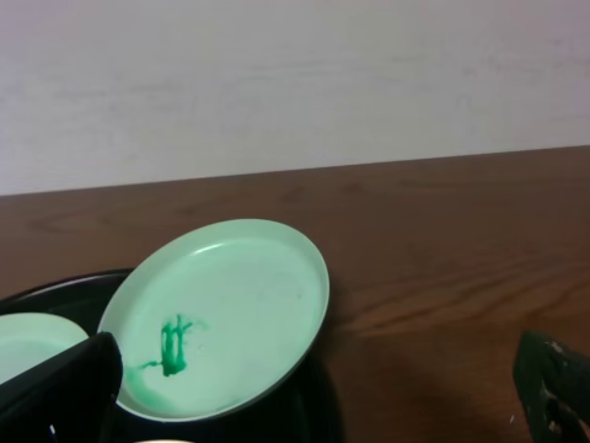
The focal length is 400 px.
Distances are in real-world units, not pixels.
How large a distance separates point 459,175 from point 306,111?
9.52 inches

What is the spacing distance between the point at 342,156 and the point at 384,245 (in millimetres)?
226

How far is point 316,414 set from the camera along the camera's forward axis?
259 mm

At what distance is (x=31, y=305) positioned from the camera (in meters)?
0.38

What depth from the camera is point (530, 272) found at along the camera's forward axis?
37.4cm

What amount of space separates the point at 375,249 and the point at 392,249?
18mm

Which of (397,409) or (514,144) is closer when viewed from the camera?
(397,409)

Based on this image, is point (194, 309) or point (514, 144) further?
point (514, 144)

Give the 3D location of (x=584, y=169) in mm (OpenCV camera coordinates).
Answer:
(418, -75, 555)

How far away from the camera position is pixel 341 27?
1.722 ft

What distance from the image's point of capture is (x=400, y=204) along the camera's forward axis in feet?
1.68

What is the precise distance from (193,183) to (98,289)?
271 millimetres

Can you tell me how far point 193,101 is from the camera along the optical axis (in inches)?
22.38

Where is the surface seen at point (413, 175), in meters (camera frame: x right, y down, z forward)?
(0.177, -0.068, 0.586)

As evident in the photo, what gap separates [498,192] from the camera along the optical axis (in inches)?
20.42

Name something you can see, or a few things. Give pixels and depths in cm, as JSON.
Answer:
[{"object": "back mint plate", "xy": [226, 307], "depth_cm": 33.4}]

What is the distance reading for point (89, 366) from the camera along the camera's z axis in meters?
0.08
